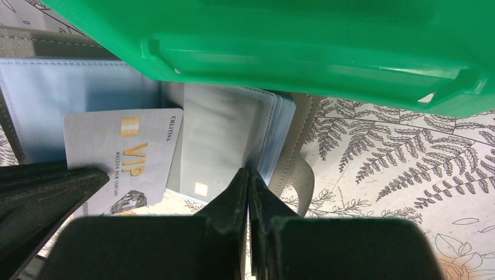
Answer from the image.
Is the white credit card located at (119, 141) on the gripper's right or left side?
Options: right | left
left

